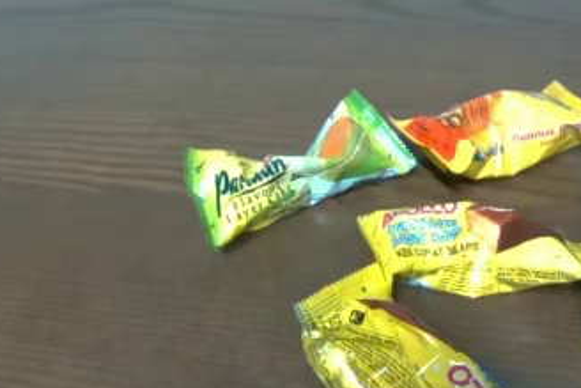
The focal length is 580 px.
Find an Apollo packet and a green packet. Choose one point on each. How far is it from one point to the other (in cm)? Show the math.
Apollo packet: at (511, 128), depth ≈ 31.2 cm
Green packet: at (247, 190), depth ≈ 29.3 cm
Gap in the image plane ≈ 14.6 cm
Depth gap = 31.2 − 29.3 = 1.9 cm
Total distance = √(gap in the image plane² + depth gap²) = √(14.6² + 1.9²) = 14.7 cm
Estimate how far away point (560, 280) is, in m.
0.26
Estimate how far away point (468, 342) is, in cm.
25.5
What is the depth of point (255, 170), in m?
0.30
